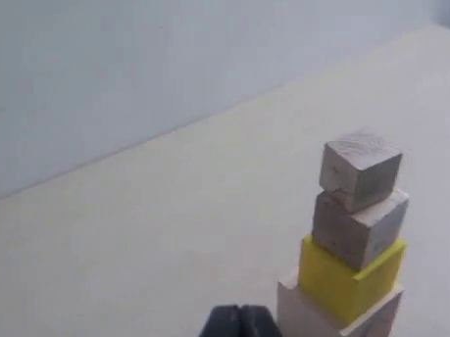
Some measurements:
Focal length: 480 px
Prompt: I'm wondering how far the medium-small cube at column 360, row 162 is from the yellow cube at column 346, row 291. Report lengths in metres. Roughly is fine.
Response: The distance from the yellow cube at column 346, row 291 to the medium-small cube at column 360, row 162 is 0.11 metres.

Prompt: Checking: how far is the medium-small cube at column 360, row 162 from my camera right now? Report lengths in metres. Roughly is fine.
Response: The range from the camera to the medium-small cube at column 360, row 162 is 0.32 metres.

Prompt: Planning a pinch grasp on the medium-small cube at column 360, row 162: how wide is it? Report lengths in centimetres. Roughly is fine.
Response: The medium-small cube at column 360, row 162 is approximately 6 centimetres in width.

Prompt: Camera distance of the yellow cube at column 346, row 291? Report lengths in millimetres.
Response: The z-distance from the camera to the yellow cube at column 346, row 291 is 380 millimetres.

